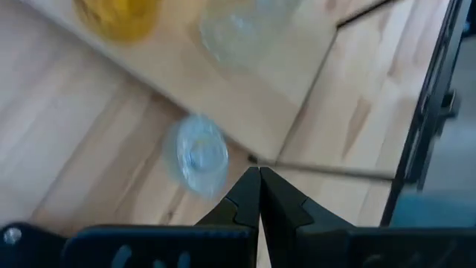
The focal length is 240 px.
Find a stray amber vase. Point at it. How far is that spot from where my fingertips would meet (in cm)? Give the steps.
Where the fingertips would meet: pixel (261, 178), depth ≈ 11.0 cm
Stray amber vase: pixel (121, 19), depth ≈ 19.6 cm
Forward = object depth - fingertip depth = 19.6 - 11.0 = 8.6 cm
Right of the fingertips ≈ -10.7 cm
Down from the fingertips ≈ -11.5 cm
Total distance = √(forward² + right² + down²) = √(8.6² + (-10.7)² + (-11.5)²) = 17.9 cm
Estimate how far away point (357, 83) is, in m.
0.38
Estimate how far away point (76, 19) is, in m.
0.20
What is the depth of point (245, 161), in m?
0.29
